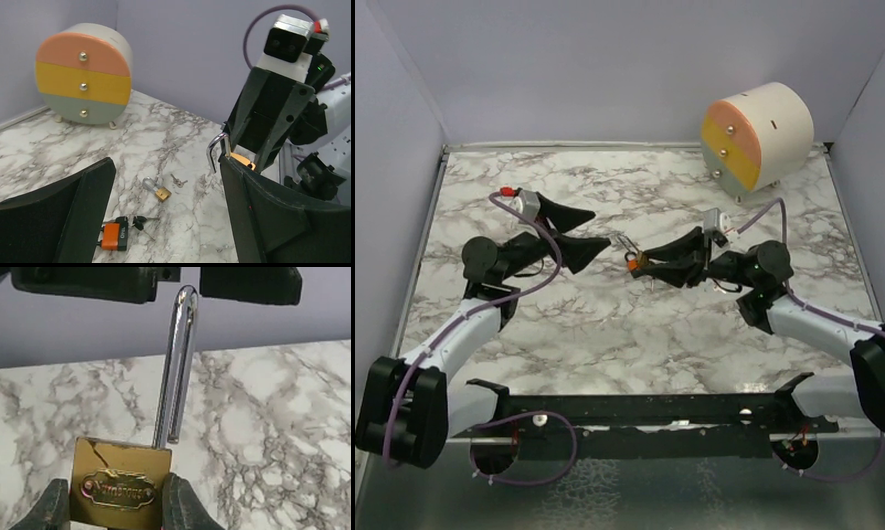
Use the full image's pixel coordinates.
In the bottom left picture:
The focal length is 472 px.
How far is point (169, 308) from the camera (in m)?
0.729
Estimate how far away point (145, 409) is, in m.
0.623
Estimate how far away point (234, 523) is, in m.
0.468
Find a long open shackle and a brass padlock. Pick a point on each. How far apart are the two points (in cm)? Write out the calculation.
Long open shackle: pixel (176, 366), depth ≈ 14.7 cm
Brass padlock: pixel (121, 486), depth ≈ 13.5 cm
Offset across the image ≈ 3.9 cm
Depth offset = 14.7 - 13.5 = 1.2 cm
Total distance = √(offset across the image² + depth offset²) = √(3.9² + 1.2²) = 4.1 cm
